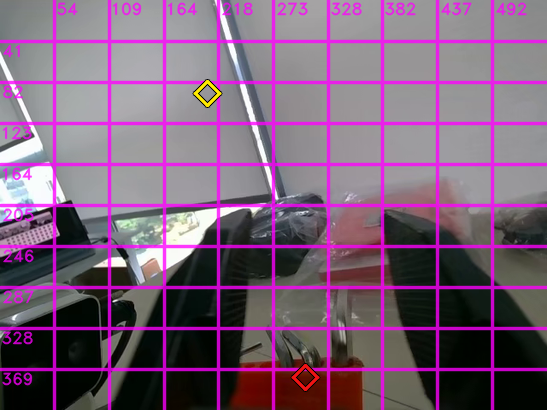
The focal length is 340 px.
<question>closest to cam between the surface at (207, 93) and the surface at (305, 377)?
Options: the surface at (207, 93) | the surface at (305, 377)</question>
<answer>the surface at (305, 377)</answer>
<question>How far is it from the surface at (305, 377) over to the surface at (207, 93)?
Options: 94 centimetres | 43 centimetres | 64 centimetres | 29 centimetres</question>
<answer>94 centimetres</answer>
